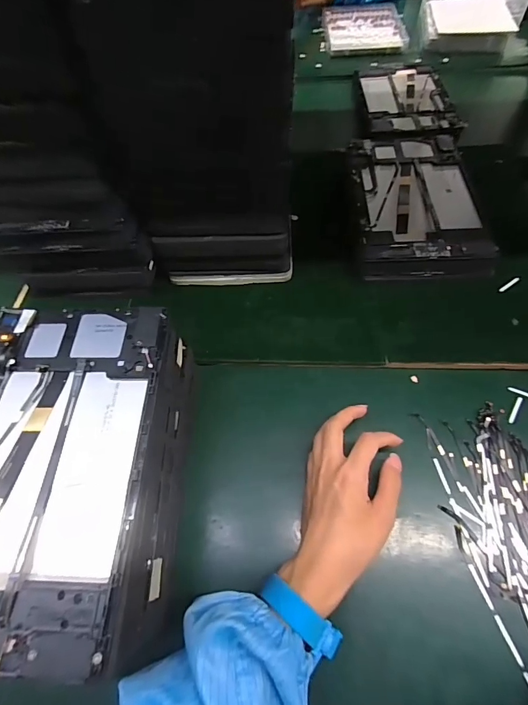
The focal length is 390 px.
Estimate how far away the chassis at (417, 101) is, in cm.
70.4
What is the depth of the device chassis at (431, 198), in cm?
52.2
